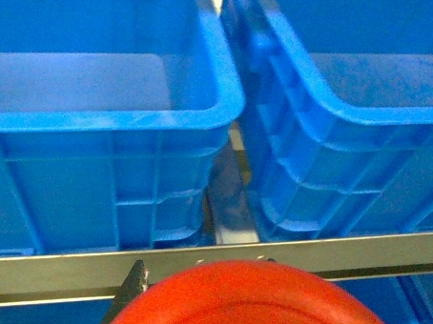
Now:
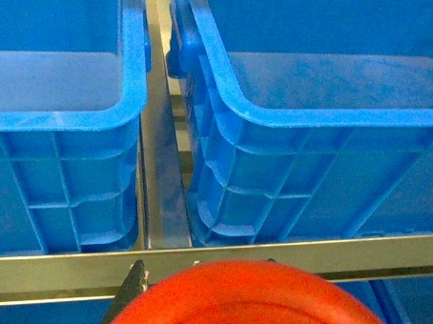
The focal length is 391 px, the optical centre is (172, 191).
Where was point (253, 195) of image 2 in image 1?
[325, 191]
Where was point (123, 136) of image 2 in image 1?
[218, 134]
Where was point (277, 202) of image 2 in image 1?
[348, 197]
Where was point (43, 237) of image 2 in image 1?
[121, 234]
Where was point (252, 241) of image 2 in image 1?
[315, 236]
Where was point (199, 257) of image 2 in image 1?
[264, 252]
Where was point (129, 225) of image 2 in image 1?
[200, 221]
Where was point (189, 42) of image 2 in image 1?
[260, 43]
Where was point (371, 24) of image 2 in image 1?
[408, 24]
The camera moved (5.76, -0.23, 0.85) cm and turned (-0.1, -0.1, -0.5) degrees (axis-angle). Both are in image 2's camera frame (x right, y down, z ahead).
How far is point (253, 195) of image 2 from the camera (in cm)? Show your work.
In image 1: (325, 191)
Lens distortion: small
With the camera's turn undone = (325, 191) rotated by (0.1, 0.1, 0.5) degrees = (326, 192)
Shift in x = 326 - 253 = 73 px
Pixels from centre = 326 - 172 = 154 px
Depth = (focal length * move right - pixels from centre * move ahead) / shift = (391 * 5.76 - 154 * 0.85) / 73 = (2252.16 - 130.9) / 73 = 2121.26 / 73 = 29.1 cm
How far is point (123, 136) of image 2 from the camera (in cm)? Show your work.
In image 1: (218, 134)
Lens distortion: small
With the camera's turn undone = (218, 134) rotated by (0.1, 0.1, 0.5) degrees = (219, 134)
Shift in x = 219 - 123 = 96 px
Pixels from centre = 219 - 172 = 47 px
Depth = (focal length * move right - pixels from centre * move ahead) / shift = (391 * 5.76 - 47 * 0.85) / 96 = (2252.16 - 39.95) / 96 = 2212.21 / 96 = 23.0 cm
